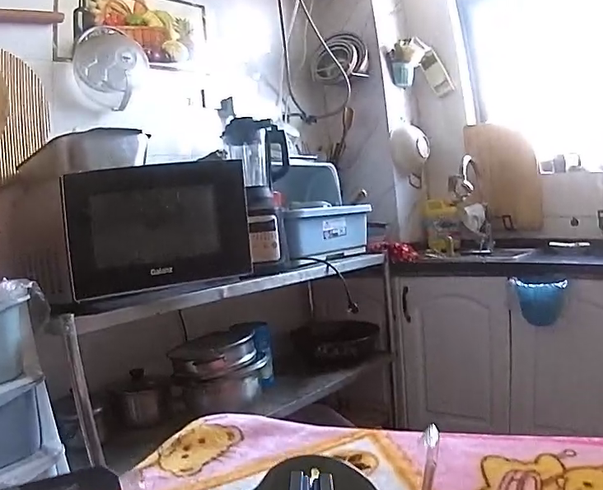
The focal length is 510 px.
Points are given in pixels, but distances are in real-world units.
As the crow flies, pixel (550, 332) to pixel (493, 452) is 97 cm.
Measured point to point, pixel (404, 303) and pixel (109, 86) are 121 cm apart.
From the camera, pixel (348, 207) is more distant than pixel (550, 332) by 24 cm.
